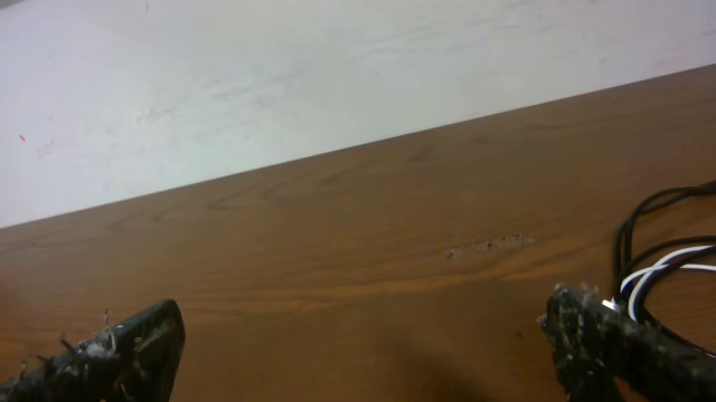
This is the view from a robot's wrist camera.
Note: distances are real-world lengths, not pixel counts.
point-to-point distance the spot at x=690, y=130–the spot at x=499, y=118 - 22.4 cm.
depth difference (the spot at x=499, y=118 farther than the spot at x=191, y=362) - 24.5 cm.
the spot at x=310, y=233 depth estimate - 43.3 cm.
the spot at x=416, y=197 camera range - 43.9 cm.
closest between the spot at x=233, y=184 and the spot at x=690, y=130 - The spot at x=690, y=130.
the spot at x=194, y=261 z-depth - 44.9 cm.
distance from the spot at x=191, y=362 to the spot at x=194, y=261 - 15.9 cm.
